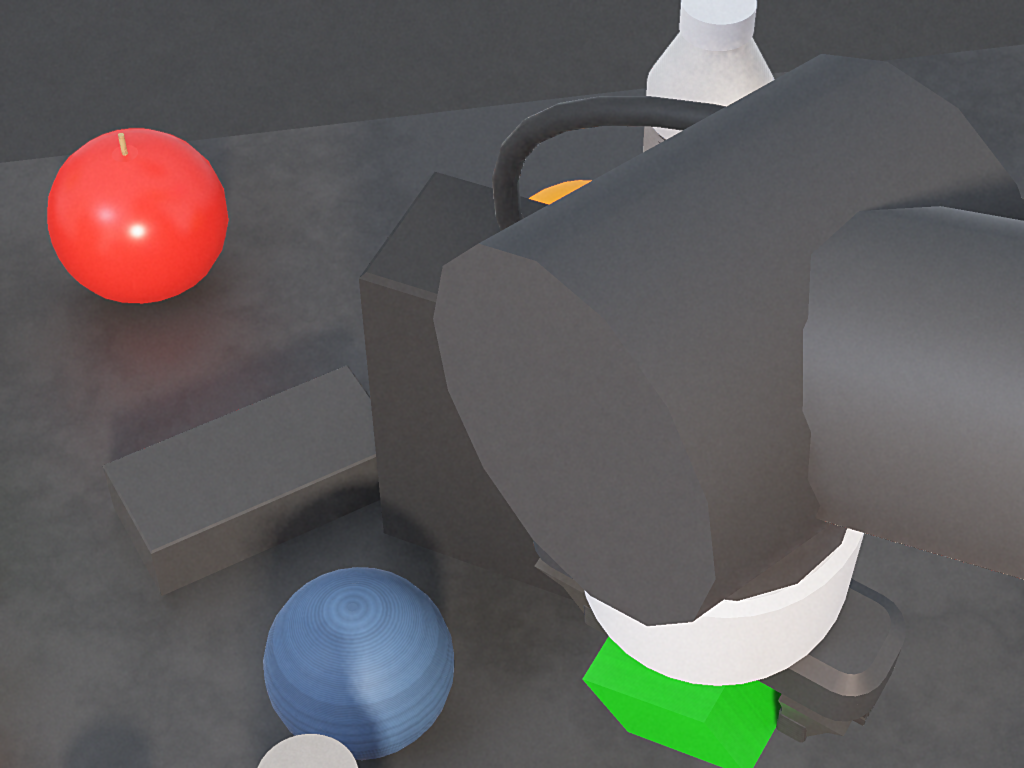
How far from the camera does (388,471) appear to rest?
68.2cm

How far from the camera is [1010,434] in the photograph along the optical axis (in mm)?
317

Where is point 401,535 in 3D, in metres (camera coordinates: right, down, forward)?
(-0.043, 0.059, 0.709)

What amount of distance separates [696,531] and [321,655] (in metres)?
0.290

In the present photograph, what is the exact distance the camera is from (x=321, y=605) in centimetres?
61.3

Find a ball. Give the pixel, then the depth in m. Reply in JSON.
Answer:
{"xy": [359, 661], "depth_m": 0.602}

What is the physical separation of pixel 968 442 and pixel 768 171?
6.9 centimetres

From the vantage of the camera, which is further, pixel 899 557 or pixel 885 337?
pixel 899 557

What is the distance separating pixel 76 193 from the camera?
0.758 metres

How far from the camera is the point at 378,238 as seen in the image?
83.2 cm

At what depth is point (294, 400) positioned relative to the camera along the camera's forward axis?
2.382 ft

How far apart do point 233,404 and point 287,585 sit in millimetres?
99

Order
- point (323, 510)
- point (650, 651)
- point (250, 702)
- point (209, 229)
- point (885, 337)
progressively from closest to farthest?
point (885, 337), point (650, 651), point (250, 702), point (323, 510), point (209, 229)

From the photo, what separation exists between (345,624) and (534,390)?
0.261m

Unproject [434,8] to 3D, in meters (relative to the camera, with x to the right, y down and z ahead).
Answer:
(-0.098, -0.475, 2.288)

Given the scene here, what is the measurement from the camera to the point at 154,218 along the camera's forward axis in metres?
0.755

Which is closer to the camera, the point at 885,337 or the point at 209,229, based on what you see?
the point at 885,337

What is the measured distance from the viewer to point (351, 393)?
0.728 metres
